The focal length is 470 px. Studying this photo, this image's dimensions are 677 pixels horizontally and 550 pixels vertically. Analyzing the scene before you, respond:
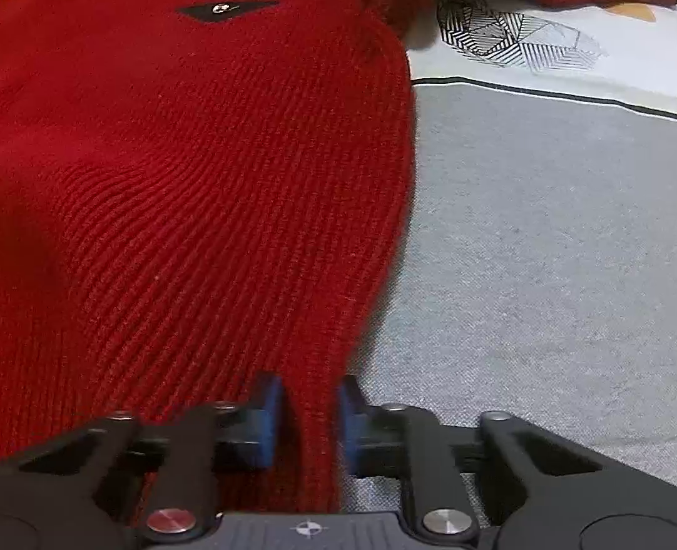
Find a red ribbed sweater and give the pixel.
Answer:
[140,156]

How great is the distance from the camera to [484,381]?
0.175m

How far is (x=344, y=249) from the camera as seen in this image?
0.192 m

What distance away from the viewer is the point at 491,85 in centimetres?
24.8

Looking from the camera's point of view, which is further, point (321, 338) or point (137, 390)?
point (321, 338)

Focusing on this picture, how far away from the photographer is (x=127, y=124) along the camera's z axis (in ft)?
0.773

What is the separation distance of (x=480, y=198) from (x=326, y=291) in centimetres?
8.9

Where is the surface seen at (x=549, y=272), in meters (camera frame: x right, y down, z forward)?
(0.094, -0.001, 0.193)

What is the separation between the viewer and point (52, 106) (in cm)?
25.5

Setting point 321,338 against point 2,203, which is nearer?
point 321,338

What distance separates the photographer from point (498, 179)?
0.218m

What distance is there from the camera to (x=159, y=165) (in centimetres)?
20.7

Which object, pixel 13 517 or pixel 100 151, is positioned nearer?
pixel 13 517

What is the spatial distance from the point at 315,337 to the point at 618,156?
0.196 metres

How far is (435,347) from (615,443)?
0.087m

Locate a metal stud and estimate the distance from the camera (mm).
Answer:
[223,9], 297 mm

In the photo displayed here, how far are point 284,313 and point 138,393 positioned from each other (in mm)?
58

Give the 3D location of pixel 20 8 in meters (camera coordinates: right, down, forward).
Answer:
(-0.336, -0.289, 0.355)

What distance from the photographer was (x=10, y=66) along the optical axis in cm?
29.8
